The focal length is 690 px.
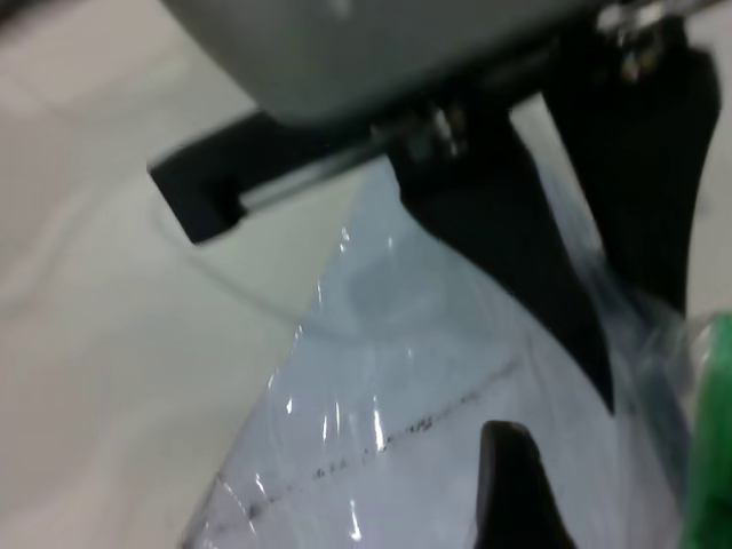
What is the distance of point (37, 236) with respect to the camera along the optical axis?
1.148ft

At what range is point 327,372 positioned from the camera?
0.298 metres

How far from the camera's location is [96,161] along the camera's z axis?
35.3cm

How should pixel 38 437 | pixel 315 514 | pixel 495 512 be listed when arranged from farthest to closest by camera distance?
pixel 38 437 → pixel 315 514 → pixel 495 512

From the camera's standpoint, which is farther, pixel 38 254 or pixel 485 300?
pixel 38 254

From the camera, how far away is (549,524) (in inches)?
3.64

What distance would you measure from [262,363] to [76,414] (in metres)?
0.092

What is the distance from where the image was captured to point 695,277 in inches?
11.02

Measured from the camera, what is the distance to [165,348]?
1.051 ft

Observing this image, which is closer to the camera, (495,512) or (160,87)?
(495,512)

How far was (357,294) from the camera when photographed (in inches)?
12.02

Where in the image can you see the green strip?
(715, 458)

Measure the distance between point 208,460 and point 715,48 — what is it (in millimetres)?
281

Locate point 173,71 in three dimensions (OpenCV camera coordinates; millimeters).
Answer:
(-95, -106, 356)

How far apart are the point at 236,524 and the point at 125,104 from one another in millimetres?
214

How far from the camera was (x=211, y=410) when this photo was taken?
12.10 inches

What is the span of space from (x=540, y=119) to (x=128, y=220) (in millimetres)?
199

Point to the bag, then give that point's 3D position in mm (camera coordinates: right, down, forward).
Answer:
(389, 378), at (12, 40, 285)

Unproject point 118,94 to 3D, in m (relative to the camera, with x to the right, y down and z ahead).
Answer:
(-0.124, -0.096, 0.360)
